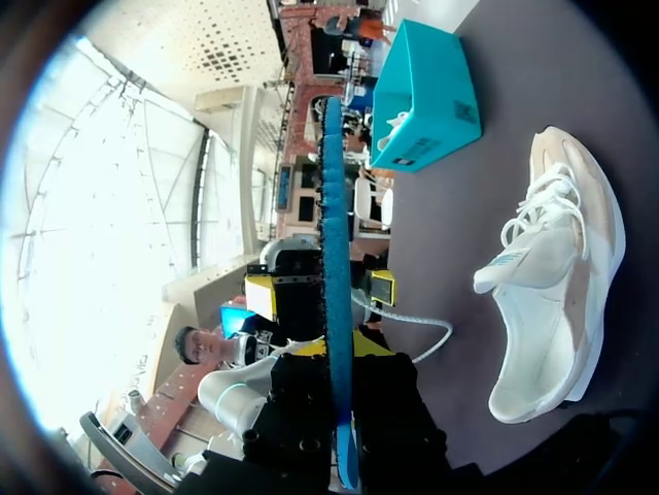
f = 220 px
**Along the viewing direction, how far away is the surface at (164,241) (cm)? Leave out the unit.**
530

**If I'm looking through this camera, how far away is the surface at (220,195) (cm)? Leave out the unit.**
690

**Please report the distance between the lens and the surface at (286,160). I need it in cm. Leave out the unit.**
665

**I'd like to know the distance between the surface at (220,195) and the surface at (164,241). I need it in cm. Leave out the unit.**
274

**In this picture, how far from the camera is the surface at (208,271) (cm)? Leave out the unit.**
671

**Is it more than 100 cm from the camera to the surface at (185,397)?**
Yes.

